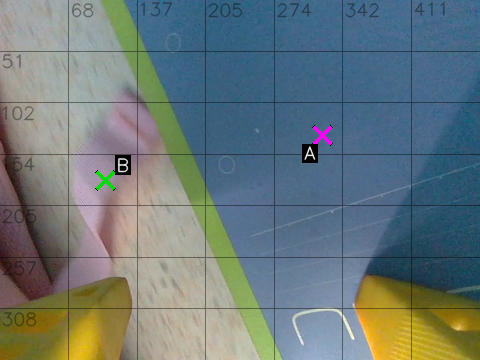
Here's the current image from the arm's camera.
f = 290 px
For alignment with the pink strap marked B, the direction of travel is left.
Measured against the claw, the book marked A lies right.
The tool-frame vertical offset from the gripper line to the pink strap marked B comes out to 0.4 inches up.
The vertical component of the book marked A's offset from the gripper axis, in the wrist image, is 1.8 inches up.
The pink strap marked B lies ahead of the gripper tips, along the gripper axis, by 2.3 inches.
